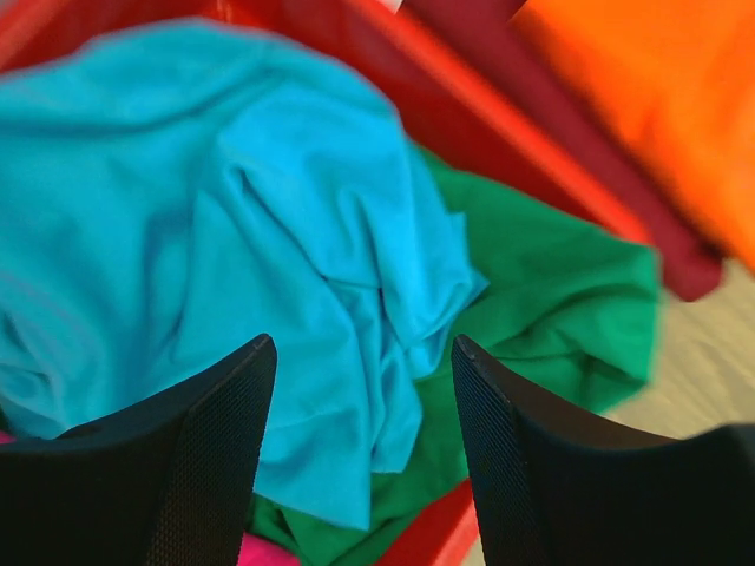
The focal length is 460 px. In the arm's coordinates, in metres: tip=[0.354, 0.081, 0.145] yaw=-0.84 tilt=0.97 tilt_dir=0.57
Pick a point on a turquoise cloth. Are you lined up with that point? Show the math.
Turquoise cloth: at (214, 189)
Spot straight below the gripper: (331, 339)
Gap right in the picture: about -0.054 m
Gap up in the picture: about 0.066 m
Picture right, in the arm's axes = (cos(yaw), sin(yaw)) = (cos(-0.84), sin(-0.84)) = (0.667, -0.745)
Picture up, in the arm's axes = (-sin(yaw), cos(yaw)) = (0.745, 0.667)
Move = gap right * picture right + gap up * picture up = -0.054 * (0.667, -0.745) + 0.066 * (0.745, 0.667) = (0.013, 0.084) m
New position = tip + move = (0.354, 0.081) + (0.013, 0.084) = (0.367, 0.165) m
Distance to move = sqrt(0.013^2 + 0.084^2) = 0.085 m
Lined up (within 0.02 m)? 0.085 >= 0.02, so no
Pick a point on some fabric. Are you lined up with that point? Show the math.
Fabric: at (568, 309)
Spot straight below the gripper: (331, 339)
Gap right in the picture: about 0.093 m
Gap up in the picture: about 0.014 m
Picture right, in the arm's axes = (cos(yaw), sin(yaw)) = (cos(-0.84), sin(-0.84)) = (0.667, -0.745)
Picture up, in the arm's axes = (-sin(yaw), cos(yaw)) = (0.745, 0.667)
Move = gap right * picture right + gap up * picture up = 0.093 * (0.667, -0.745) + 0.014 * (0.745, 0.667) = (0.072, -0.060) m
New position = tip + move = (0.354, 0.081) + (0.072, -0.060) = (0.426, 0.021) m
Distance to move = sqrt(0.072^2 + (-0.060)^2) = 0.094 m
Lined up (within 0.02 m)? 0.094 >= 0.02, so no
